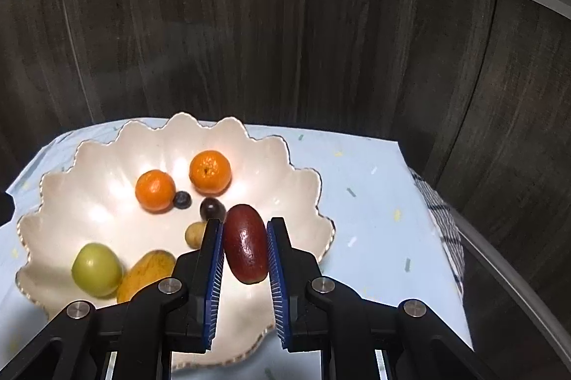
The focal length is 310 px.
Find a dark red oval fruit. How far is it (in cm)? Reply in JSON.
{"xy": [243, 227], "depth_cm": 10.9}
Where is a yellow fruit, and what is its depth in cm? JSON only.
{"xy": [155, 265], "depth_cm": 23.5}
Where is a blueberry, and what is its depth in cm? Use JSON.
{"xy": [183, 200], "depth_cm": 32.2}
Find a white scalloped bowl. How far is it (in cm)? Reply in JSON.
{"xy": [90, 203], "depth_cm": 30.6}
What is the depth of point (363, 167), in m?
0.37
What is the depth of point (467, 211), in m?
0.34
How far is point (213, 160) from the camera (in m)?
0.32
